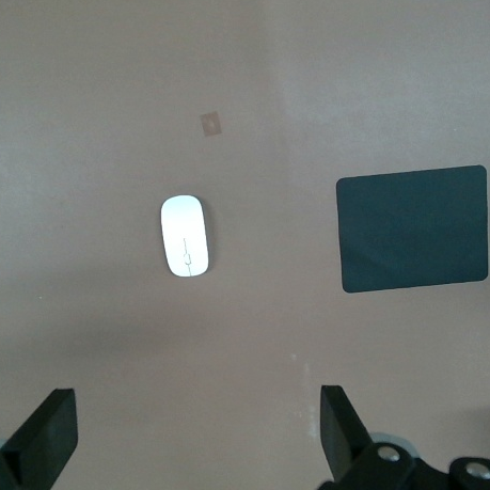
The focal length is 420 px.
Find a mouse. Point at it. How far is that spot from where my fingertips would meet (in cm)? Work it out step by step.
Where the fingertips would meet: at (200, 394), depth ≈ 16.4 cm
Mouse: at (184, 228), depth ≈ 56.2 cm
Forward = object depth - fingertip depth = 56.2 - 16.4 = 39.8 cm
Right of the fingertips ≈ -4.7 cm
Down from the fingertips ≈ -7.5 cm
Total distance = sqrt(forward^2 + right^2 + down^2) = sqrt(39.8^2 + (-4.7)^2 + (-7.5)^2) = 40.8 cm
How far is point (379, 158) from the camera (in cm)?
55.9
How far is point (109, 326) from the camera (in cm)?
59.3
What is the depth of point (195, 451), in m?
0.61
